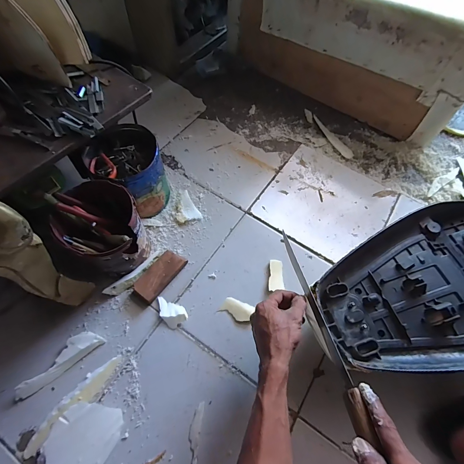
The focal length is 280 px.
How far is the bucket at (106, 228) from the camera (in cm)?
54.3
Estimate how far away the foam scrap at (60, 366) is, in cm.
49.3
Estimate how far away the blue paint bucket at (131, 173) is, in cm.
61.8
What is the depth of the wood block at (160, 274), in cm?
57.7
